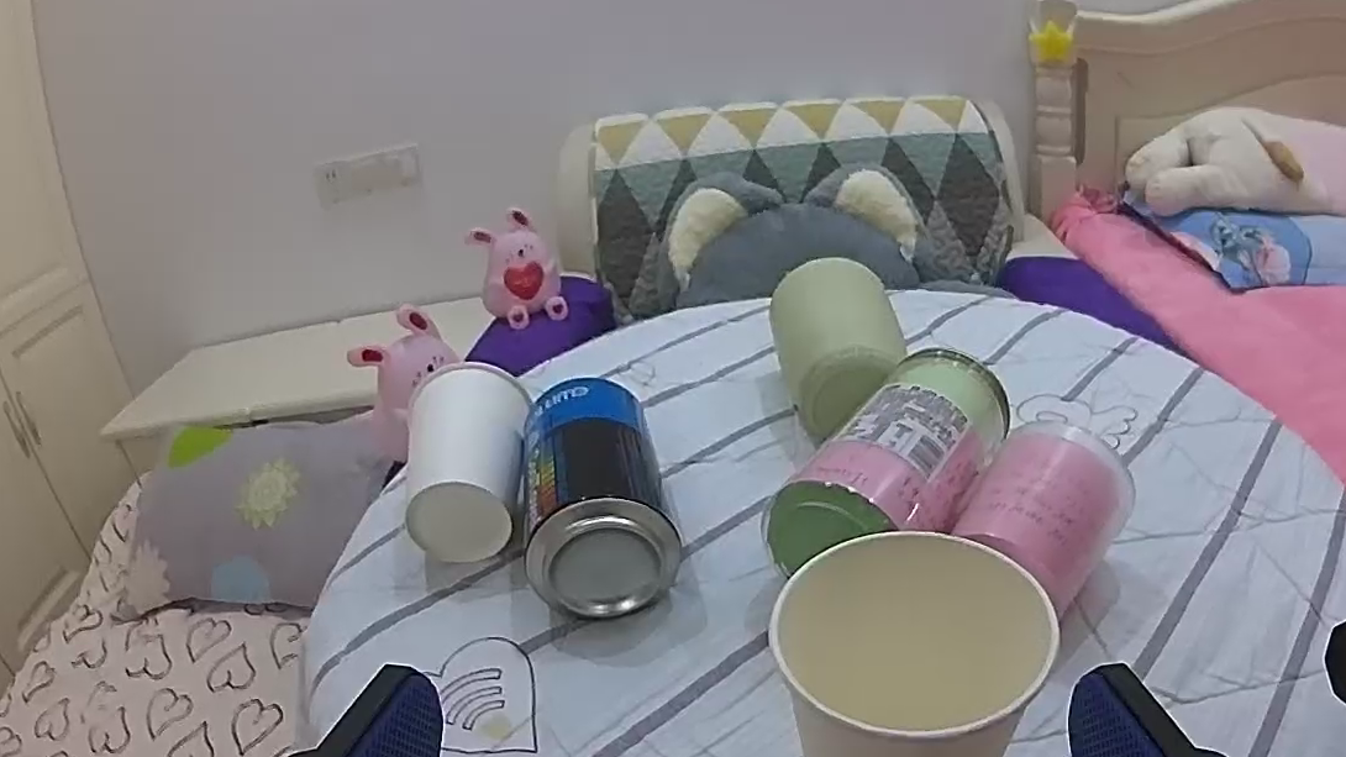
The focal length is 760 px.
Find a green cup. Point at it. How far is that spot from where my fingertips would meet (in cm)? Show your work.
Where the fingertips would meet: pixel (748, 649), depth: about 13.1 cm
Green cup: pixel (839, 338), depth: about 40.3 cm
Forward = object depth - fingertip depth = 40.3 - 13.1 = 27.2 cm
Right of the fingertips: about 4.8 cm
Down from the fingertips: about -9.5 cm
Straight-line distance = sqrt(forward^2 + right^2 + down^2) = sqrt(27.2^2 + 4.8^2 + (-9.5)^2) = 29.2 cm
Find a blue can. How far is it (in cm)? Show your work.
Pixel: (605, 551)
Edges: (524, 501), (662, 494)
Span in pixels = sqrt((662 - 524)^2 + (501 - 494)^2) = 138 px
Real span: about 5.8 cm
Distance = focal length * real span / span in pixels = 760 * 5.8 / 138 = 31.9 cm
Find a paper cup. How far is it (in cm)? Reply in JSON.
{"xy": [914, 645], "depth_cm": 21.3}
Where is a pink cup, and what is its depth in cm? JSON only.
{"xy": [1051, 500], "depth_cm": 27.5}
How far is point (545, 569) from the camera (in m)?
0.295
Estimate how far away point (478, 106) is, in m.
1.232
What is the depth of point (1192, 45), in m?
1.090
